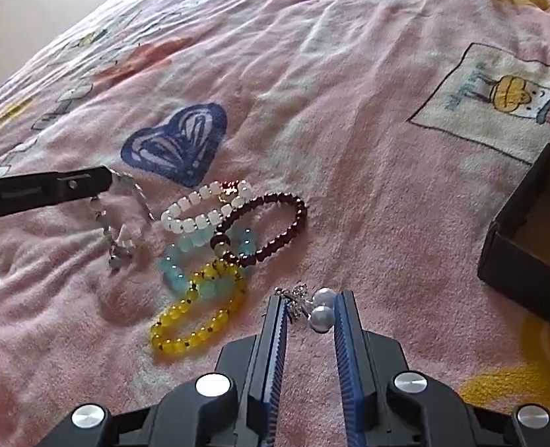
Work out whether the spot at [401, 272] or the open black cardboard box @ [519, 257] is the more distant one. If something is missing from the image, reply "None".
the spot at [401, 272]
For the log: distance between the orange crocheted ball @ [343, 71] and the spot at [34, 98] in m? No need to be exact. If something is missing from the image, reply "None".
None
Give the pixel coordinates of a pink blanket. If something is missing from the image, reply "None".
[368, 66]
